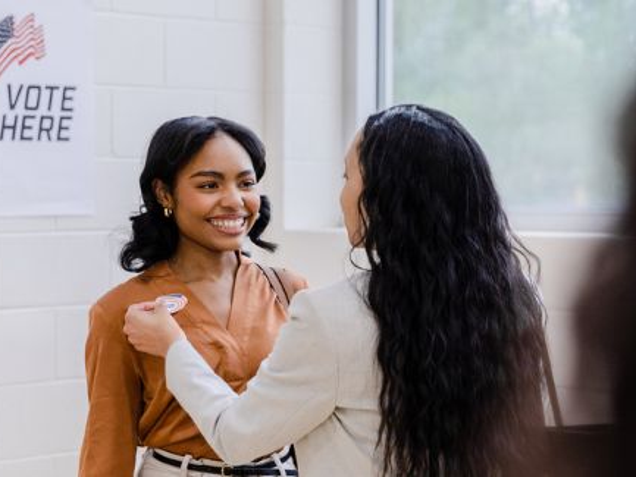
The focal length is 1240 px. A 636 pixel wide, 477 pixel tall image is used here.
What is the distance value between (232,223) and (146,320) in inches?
13.3

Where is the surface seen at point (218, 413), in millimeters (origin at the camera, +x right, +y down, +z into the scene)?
(-152, 267, 1887)

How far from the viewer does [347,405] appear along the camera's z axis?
174 cm

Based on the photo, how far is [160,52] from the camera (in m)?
3.33

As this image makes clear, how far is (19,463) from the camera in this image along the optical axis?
3.13 metres

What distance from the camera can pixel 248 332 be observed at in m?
2.30

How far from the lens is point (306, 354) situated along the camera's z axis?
1716 mm

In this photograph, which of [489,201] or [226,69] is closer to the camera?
[489,201]

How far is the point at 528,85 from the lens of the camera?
3.05 meters

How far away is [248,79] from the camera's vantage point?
3.53m

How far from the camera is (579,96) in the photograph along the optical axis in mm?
2931

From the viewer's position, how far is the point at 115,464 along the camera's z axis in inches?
86.8

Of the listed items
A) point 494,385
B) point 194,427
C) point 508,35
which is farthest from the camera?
point 508,35

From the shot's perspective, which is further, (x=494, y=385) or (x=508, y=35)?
(x=508, y=35)

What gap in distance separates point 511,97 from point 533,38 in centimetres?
16

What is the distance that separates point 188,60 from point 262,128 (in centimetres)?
31

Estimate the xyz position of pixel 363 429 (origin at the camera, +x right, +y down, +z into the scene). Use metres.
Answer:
(0.06, 0.27, 1.75)

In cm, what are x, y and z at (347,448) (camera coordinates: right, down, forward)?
(4, 30, 175)

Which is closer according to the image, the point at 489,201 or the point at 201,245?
the point at 489,201

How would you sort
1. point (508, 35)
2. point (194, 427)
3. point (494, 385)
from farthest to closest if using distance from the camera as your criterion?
point (508, 35) > point (194, 427) > point (494, 385)

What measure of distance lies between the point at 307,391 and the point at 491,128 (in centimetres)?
158

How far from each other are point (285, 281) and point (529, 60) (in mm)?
980

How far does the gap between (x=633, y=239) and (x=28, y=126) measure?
113 inches
